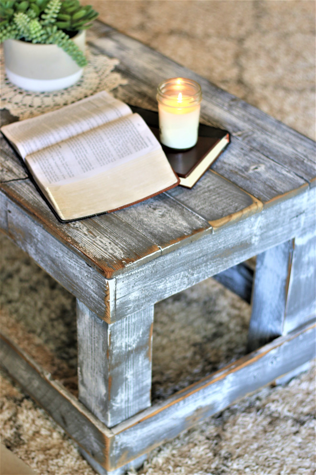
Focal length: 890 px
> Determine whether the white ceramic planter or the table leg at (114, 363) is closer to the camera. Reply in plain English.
That's the table leg.
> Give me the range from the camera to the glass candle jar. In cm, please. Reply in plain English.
Close to 139 cm.
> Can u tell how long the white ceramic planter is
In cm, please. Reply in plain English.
Roughly 14 cm.
